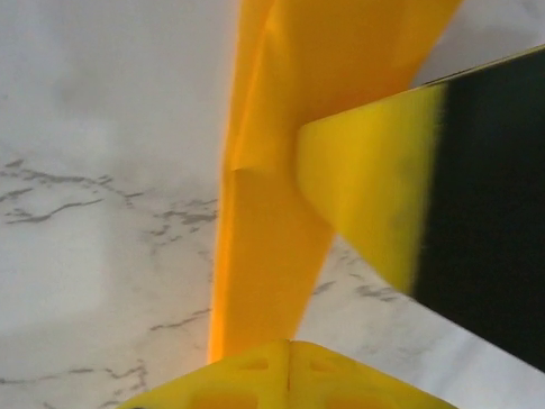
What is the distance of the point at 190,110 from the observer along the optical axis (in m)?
0.086

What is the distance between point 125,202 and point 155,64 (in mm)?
26

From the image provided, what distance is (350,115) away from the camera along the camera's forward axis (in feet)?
0.263

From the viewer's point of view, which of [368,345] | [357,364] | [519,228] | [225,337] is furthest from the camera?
[368,345]

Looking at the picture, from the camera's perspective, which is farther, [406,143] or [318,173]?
[318,173]

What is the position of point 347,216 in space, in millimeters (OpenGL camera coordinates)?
(14, -2, -83)

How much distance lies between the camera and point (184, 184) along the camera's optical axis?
0.289 ft

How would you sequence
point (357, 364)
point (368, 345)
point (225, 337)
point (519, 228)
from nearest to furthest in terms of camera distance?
point (519, 228) < point (357, 364) < point (225, 337) < point (368, 345)

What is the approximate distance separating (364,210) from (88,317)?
0.055 meters

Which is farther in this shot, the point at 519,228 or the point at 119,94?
the point at 119,94

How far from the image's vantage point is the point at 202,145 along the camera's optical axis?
0.089 m

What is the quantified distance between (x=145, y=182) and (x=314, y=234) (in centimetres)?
4.3

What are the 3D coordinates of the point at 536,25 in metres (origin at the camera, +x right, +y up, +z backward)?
(0.088, 0.060, -0.146)

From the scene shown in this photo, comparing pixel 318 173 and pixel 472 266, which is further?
pixel 318 173

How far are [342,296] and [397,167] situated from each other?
0.182ft

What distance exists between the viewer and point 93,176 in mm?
79

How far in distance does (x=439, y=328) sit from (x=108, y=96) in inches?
4.86

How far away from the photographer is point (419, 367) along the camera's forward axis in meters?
0.141

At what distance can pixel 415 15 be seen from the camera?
0.115 metres

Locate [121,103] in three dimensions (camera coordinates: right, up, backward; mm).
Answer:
(-27, 18, -80)

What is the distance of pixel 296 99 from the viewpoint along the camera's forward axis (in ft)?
0.322

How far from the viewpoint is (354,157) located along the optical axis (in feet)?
0.260
